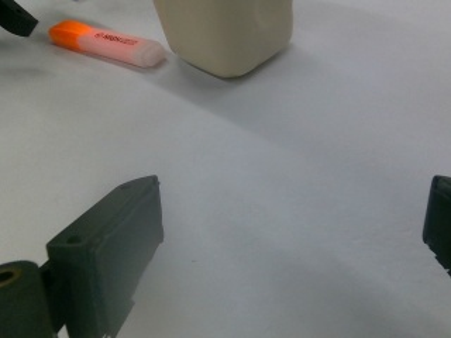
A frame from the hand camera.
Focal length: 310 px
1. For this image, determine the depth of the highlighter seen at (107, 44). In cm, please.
24.7
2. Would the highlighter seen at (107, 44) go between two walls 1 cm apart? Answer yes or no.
No.
